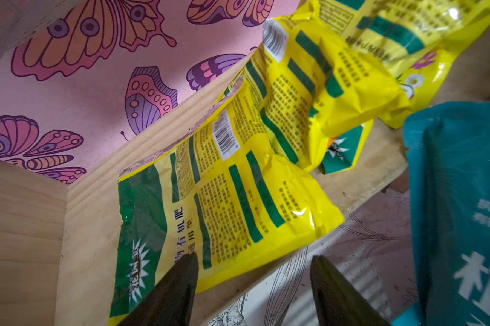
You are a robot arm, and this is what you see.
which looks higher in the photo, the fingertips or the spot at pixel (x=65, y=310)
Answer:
the fingertips
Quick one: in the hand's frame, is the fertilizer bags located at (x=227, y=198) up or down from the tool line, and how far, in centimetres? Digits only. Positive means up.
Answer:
2.1
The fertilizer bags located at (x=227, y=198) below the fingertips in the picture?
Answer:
no
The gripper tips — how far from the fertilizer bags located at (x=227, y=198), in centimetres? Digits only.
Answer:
3.5
